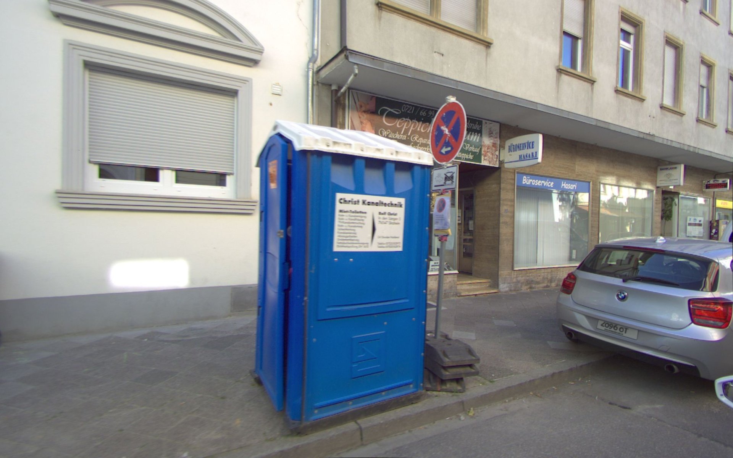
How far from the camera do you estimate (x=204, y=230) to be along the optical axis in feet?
17.1

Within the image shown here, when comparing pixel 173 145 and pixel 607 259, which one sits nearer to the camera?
pixel 607 259

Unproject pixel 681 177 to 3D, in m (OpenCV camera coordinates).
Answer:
(10.37, -1.73, 12.48)

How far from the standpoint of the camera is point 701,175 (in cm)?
1321

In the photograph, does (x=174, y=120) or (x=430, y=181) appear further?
(x=174, y=120)

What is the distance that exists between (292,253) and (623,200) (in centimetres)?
1171

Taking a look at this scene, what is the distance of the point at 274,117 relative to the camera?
2881 mm

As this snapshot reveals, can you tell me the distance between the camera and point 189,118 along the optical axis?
17.1 feet

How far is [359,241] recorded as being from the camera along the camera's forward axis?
2.77 metres

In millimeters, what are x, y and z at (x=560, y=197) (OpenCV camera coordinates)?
(5090, -877, 9999)

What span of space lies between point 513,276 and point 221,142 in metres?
6.46

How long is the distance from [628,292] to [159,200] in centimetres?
552

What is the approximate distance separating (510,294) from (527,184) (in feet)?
10.0

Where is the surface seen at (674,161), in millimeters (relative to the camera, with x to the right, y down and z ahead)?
(8957, -1980, 11025)

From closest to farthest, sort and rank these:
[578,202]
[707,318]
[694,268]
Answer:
[707,318]
[694,268]
[578,202]

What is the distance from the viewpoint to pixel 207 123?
5334 millimetres

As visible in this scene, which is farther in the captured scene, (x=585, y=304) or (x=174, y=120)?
(x=174, y=120)

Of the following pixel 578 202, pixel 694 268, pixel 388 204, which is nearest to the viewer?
pixel 388 204

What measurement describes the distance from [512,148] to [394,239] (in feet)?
18.5

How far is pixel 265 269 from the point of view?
10.7ft

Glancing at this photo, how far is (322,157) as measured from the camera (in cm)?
261

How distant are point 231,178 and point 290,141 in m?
3.39

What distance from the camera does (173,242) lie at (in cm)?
501
